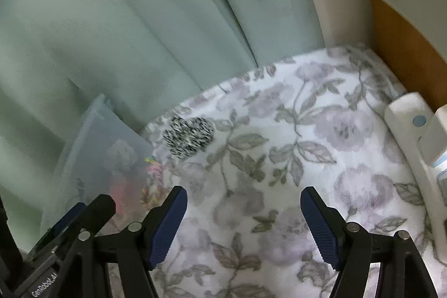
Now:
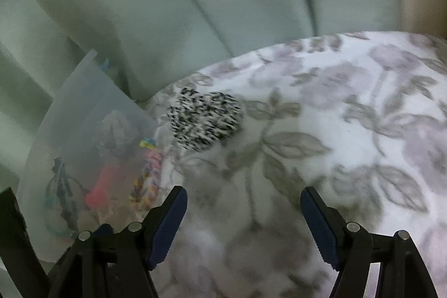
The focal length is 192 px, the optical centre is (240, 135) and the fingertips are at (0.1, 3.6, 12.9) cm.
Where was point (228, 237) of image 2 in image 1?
[214, 205]
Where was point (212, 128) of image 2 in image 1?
[195, 139]
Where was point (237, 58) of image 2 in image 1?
[205, 92]
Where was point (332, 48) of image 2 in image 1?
[269, 74]
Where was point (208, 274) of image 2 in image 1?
[204, 233]
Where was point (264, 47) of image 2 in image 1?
[223, 81]
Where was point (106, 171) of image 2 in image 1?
[117, 186]
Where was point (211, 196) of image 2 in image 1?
[200, 183]
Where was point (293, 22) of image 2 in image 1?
[239, 61]
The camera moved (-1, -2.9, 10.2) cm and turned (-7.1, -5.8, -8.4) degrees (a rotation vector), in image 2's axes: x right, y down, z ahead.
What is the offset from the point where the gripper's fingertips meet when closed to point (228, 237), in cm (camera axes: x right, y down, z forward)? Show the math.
Match in image 1: (214, 205)
Lens distortion: too large to triangulate
Estimated depth ≈ 14.2 cm
Right of the camera ≈ -1.0 cm
Down from the camera ≈ 8.4 cm
From the fingertips = (right, down, depth) − fingertips = (-1.0, 8.4, 14.2) − (0.1, 3.6, 12.9) = (-1.1, 4.8, 1.3) cm
Between the fingers? no
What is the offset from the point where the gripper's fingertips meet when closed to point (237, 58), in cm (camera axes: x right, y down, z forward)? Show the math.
Match in image 1: (205, 92)
Lens distortion: small
Corrected for the turn = (205, 92) rotated by (7.1, 5.8, 8.4) degrees = (232, 63)
Disparity in x = 232 − 237 = -5 px, too small to triangulate
Estimated depth ≈ 24.7 cm
Right of the camera ≈ -0.4 cm
Down from the camera ≈ -10.6 cm
From the fingertips = (right, down, depth) − fingertips = (-0.4, -10.6, 24.7) − (0.1, 3.6, 12.9) = (-0.5, -14.2, 11.8) cm
Between the fingers? no
